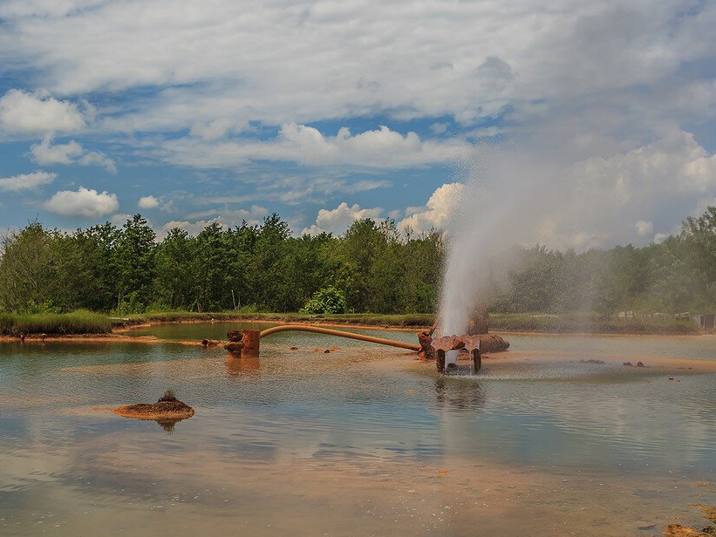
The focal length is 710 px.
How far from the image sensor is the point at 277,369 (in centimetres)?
2578

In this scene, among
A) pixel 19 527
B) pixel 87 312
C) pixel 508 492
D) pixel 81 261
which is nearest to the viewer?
pixel 19 527

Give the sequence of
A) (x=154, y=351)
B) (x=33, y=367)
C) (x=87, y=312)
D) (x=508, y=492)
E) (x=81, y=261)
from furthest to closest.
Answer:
(x=81, y=261) > (x=87, y=312) > (x=154, y=351) > (x=33, y=367) > (x=508, y=492)

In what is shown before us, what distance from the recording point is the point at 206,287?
254 ft

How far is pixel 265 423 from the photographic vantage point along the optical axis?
1537cm

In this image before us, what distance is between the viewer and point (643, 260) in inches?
3084

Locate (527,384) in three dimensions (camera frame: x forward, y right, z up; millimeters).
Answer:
(22169, 5055, -3482)

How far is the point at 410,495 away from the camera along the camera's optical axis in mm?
10117

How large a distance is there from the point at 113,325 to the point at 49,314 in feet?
16.9

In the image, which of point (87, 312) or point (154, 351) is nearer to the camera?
point (154, 351)

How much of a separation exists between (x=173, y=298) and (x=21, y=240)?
2247 cm

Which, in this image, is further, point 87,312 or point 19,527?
point 87,312

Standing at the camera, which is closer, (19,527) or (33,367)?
(19,527)

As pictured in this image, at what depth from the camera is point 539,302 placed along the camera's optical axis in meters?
72.2

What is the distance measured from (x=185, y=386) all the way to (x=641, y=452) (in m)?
12.8

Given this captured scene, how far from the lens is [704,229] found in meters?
68.7

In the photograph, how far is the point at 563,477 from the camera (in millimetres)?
11206

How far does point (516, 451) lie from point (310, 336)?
35.6 metres

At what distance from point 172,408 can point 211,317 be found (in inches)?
2030

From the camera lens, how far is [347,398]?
62.7ft

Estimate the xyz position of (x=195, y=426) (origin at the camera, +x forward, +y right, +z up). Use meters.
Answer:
(14.80, -3.42, -3.33)

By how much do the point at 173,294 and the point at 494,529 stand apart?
72474 mm

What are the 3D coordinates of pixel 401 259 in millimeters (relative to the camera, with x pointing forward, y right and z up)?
(79688, 4715, 1025)
